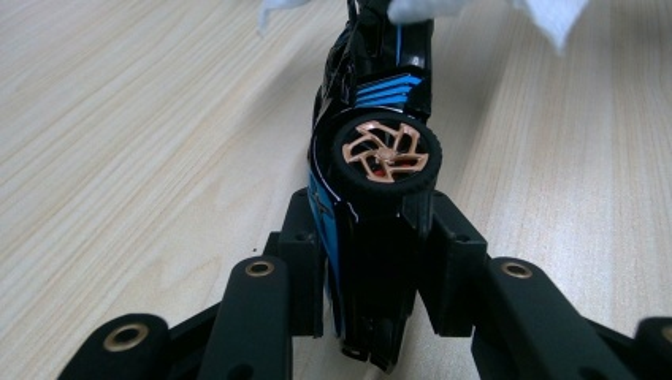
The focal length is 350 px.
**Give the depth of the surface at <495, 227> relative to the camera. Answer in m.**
0.128 m.

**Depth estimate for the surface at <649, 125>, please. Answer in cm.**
14.9 cm.

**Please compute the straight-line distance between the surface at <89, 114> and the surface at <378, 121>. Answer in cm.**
18.4 cm.

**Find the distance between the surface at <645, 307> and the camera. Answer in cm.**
10.7 cm.

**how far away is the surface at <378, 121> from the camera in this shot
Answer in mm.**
79 mm.

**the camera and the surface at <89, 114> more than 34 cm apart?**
Nope.

